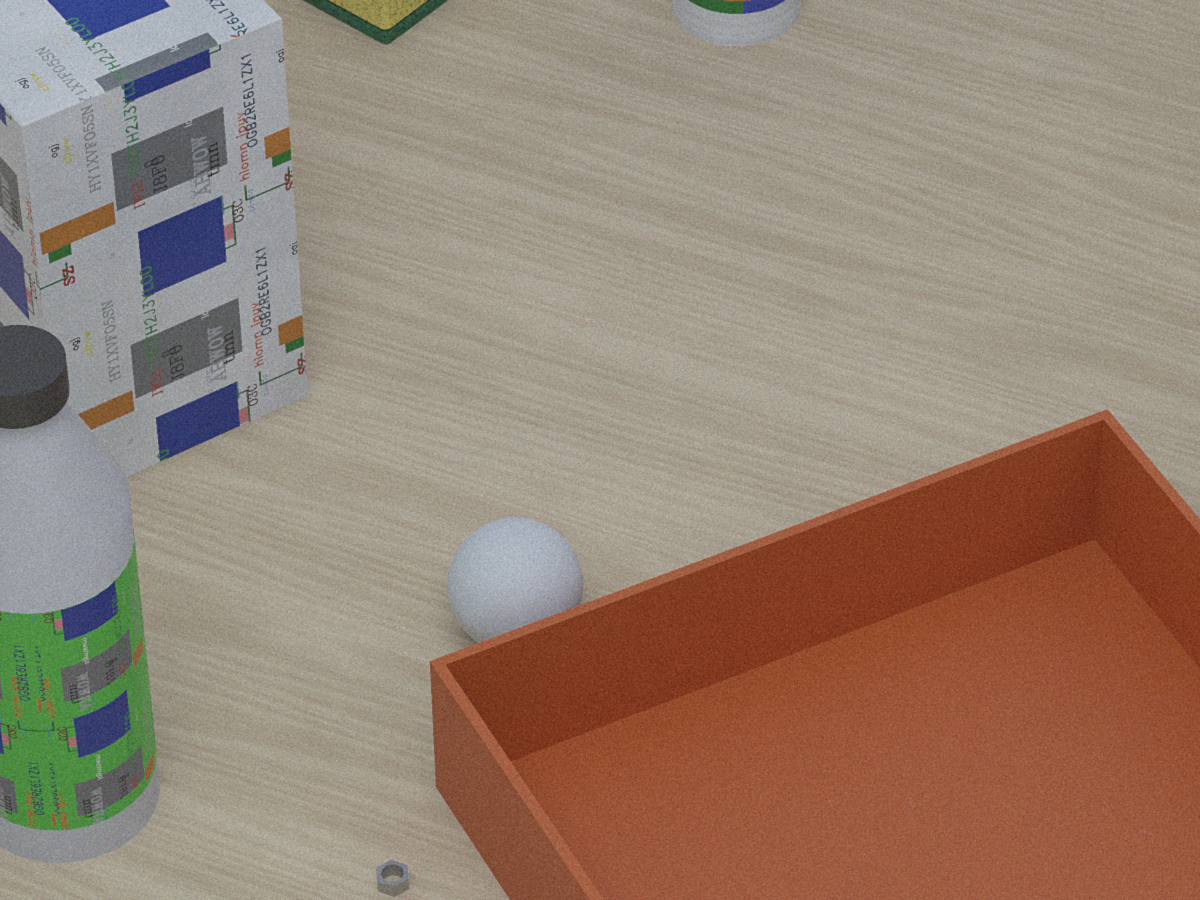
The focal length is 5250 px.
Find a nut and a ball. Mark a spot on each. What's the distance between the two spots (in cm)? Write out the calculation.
Nut: pixel (392, 871), depth ≈ 160.7 cm
Ball: pixel (512, 577), depth ≈ 164.6 cm
Offset across the image ≈ 9.6 cm
Depth offset = 164.6 - 160.7 = 3.9 cm
Straight-line distance = √(offset across the image² + depth offset²) = √(9.6² + 3.9²) = 10.4 cm
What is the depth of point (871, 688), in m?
1.659
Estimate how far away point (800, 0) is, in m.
1.901
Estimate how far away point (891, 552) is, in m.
1.660
